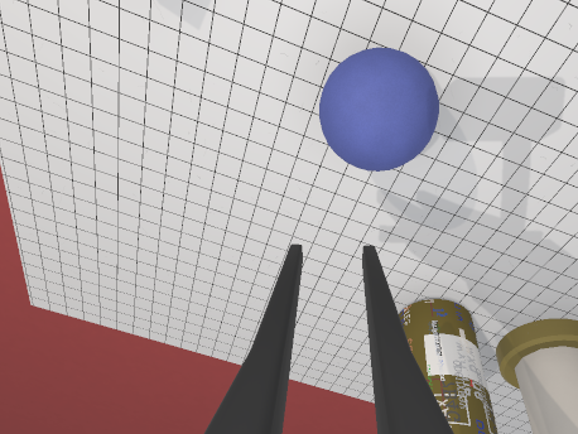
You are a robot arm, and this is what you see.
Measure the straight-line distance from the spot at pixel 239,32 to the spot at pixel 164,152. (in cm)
10.1
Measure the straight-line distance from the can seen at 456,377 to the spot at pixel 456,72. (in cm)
20.0
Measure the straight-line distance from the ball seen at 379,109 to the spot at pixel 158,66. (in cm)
14.5
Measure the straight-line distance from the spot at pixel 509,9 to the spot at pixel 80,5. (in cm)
23.2
